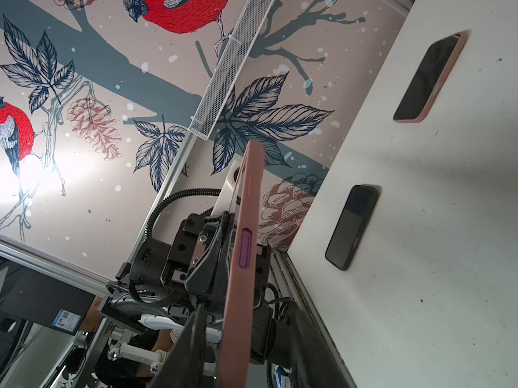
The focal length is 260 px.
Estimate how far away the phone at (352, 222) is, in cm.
44.8
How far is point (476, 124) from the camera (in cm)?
34.2
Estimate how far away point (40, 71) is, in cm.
66.4
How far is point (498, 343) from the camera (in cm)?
22.9
